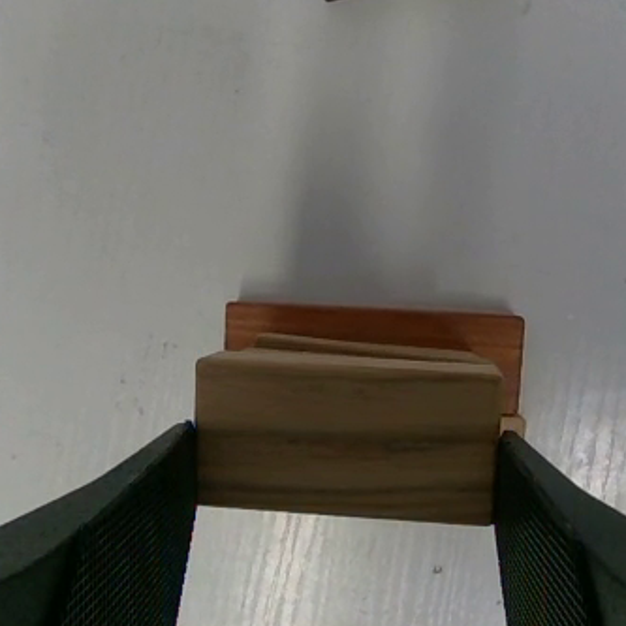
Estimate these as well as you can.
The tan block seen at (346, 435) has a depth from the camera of 141 millimeters.
